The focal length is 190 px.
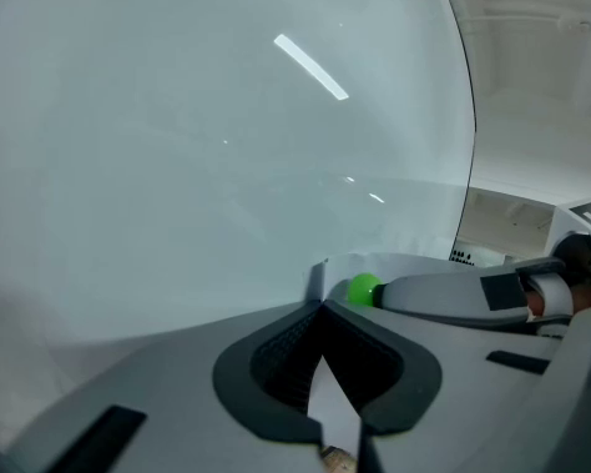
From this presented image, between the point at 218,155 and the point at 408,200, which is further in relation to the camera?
the point at 408,200

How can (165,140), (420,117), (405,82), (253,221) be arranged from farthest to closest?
1. (420,117)
2. (405,82)
3. (253,221)
4. (165,140)

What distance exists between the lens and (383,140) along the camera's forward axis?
0.359 ft

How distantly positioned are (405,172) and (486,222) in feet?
20.73

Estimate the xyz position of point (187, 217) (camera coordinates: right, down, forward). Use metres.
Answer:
(-0.035, -0.005, 0.058)

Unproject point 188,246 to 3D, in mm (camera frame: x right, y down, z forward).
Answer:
(-36, 4, 62)

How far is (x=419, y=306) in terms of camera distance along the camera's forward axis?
74 mm

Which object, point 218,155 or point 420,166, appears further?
point 420,166

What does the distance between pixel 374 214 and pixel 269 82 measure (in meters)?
0.11

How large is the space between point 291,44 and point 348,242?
0.12 metres

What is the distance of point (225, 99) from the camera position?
0.166 feet

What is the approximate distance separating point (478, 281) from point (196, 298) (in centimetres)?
11.9

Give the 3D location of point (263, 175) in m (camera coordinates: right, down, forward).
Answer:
(-0.013, -0.023, 0.069)

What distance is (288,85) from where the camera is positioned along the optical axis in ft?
0.20

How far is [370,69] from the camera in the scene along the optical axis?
0.08m

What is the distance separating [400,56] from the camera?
9.2 centimetres

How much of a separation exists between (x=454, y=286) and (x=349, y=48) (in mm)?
135

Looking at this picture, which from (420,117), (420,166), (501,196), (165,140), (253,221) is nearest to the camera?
(165,140)

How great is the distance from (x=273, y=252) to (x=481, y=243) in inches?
253.08

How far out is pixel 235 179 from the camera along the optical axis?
63mm

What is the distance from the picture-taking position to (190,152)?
0.169 feet

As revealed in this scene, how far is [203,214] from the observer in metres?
0.06

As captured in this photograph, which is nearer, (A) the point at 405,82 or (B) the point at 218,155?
(B) the point at 218,155
